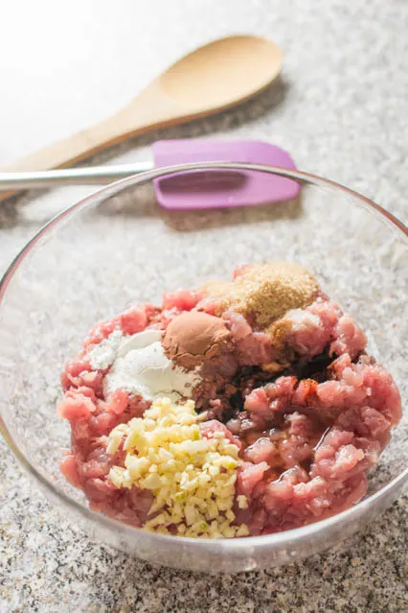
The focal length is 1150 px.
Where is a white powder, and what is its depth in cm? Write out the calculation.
Location: (142, 366)
Opposite edges: (94, 348), (193, 387)
Size in pixels = sqrt((193 - 94)^2 + (387 - 348)^2) = 106 px
Actual size: about 5.1 cm
Depth = focal length * actual size / size in pixels = 1150 * 5.1 / 106 = 55.3 cm
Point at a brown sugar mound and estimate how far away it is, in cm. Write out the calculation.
Location: (265, 292)
Opposite edges: (208, 294), (317, 284)
Size in pixels = sqrt((317 - 208)^2 + (294 - 284)^2) = 109 px
Actual size: about 5.5 cm
Depth = focal length * actual size / size in pixels = 1150 * 5.5 / 109 = 58.0 cm
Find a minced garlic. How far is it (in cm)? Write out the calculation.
Location: (179, 471)
Opposite edges: (138, 418), (231, 536)
Size in pixels = sqrt((231 - 138)^2 + (536 - 418)^2) = 150 px
Actual size: about 6.6 cm
Depth = focal length * actual size / size in pixels = 1150 * 6.6 / 150 = 50.6 cm
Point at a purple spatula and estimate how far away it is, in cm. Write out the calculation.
Location: (220, 179)
Opposite edges: (155, 179), (299, 185)
Size in pixels = sqrt((299 - 155)^2 + (185 - 179)^2) = 144 px
Actual size: about 8.0 cm
Depth = focal length * actual size / size in pixels = 1150 * 8.0 / 144 = 63.9 cm
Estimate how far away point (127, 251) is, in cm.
63.8
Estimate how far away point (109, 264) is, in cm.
63.2
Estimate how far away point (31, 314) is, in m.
0.59
